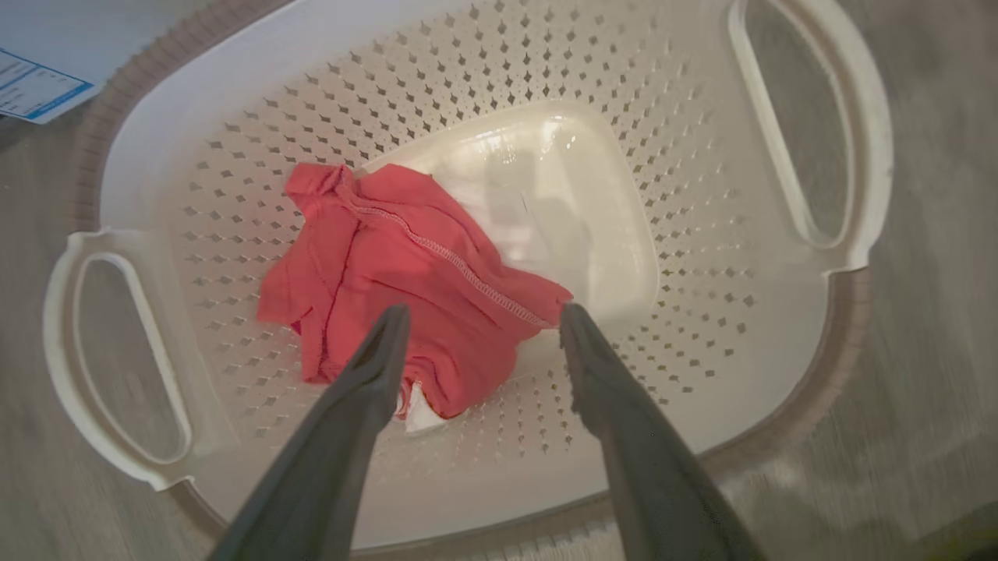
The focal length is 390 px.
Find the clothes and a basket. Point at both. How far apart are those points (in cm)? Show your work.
Clothes: at (391, 273), depth ≈ 26.8 cm
Basket: at (780, 326), depth ≈ 15.6 cm
Difference in the image plane ≈ 19.2 cm
Depth difference = 26.8 - 15.6 = 11.2 cm
Total distance = √(difference in the image plane² + depth difference²) = √(19.2² + 11.2²) = 22.2 cm
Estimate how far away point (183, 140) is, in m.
0.186
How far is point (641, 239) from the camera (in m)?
0.272
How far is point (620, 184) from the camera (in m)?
0.273
